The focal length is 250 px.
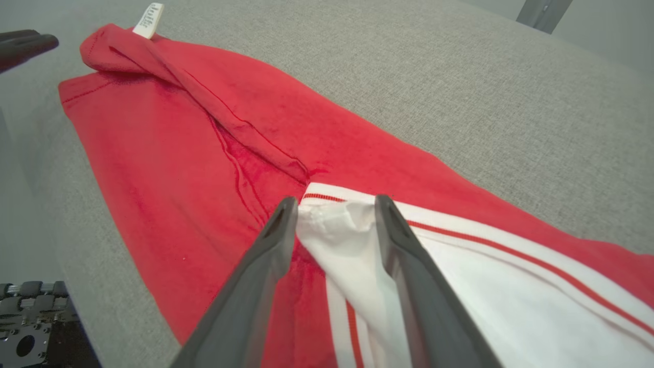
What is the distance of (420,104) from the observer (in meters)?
0.187

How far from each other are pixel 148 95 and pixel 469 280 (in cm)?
25.1

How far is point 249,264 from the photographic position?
0.246 ft

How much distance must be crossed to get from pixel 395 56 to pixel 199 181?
187 mm

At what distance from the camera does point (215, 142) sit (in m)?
0.166

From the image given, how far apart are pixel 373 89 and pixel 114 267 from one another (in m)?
0.215

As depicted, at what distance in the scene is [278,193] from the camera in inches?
5.93

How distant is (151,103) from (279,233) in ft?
0.597

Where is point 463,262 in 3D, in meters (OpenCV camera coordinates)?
(0.057, 0.035, 0.106)

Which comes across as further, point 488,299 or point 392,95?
point 392,95

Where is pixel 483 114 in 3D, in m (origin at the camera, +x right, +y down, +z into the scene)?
(0.111, -0.048, 0.179)

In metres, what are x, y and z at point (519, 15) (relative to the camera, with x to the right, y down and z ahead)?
(0.385, -0.333, 0.489)

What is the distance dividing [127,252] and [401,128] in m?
0.195

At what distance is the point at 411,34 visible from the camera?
239 mm

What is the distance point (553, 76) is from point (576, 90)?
20mm

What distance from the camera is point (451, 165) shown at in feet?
0.516

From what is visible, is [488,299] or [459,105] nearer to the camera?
[488,299]

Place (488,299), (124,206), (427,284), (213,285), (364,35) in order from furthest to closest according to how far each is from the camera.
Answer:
(364,35) → (124,206) → (213,285) → (488,299) → (427,284)

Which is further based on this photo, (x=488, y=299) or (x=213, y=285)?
(x=213, y=285)

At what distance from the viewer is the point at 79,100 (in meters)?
0.212

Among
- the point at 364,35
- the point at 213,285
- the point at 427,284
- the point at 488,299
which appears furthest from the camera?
the point at 364,35

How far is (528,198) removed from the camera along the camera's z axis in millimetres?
144

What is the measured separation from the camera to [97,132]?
19.4 centimetres
